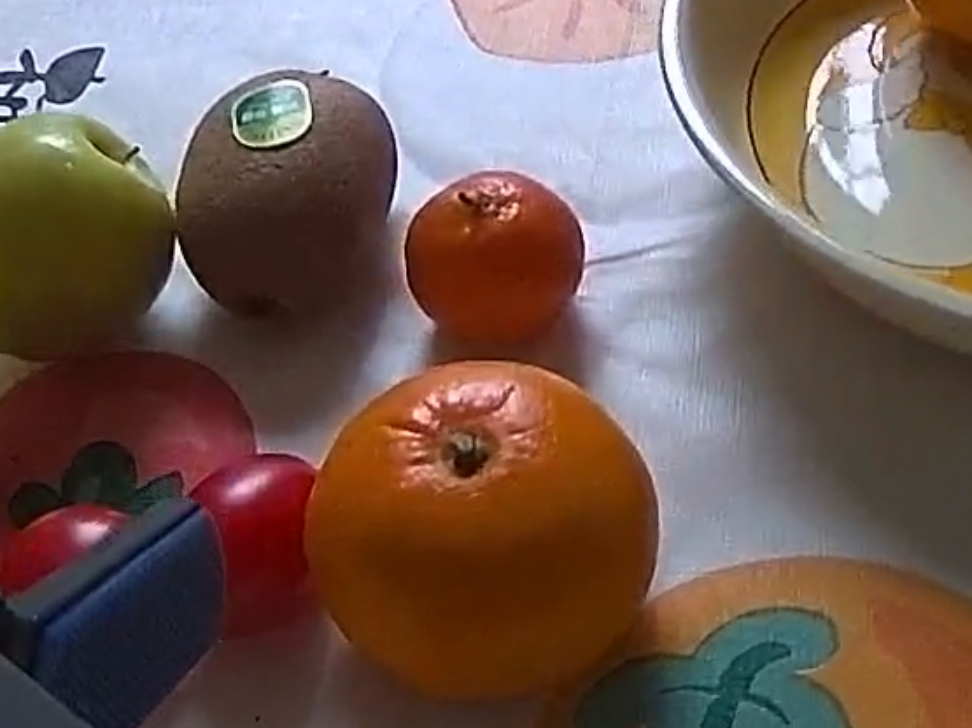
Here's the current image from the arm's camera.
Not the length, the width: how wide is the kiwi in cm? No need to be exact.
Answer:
5
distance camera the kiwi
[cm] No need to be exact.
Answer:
27
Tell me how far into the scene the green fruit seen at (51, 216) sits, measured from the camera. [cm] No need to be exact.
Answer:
26
